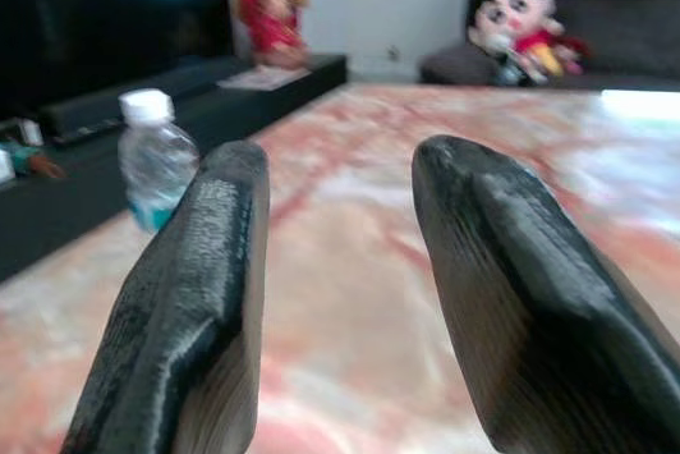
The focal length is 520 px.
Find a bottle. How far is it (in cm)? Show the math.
Location: (156, 160)
Endpoints: (121, 167), (197, 149)
Size in pixels = sqrt((197 - 121)**2 + (167 - 149)**2) = 78 px
True size ~ 5.6 cm
Distance from the camera = focal length * true size / size in pixels = 520 * 5.6 / 78 = 37.3 cm
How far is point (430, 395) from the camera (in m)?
0.274
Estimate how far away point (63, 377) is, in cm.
31.3
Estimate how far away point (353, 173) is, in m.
0.558
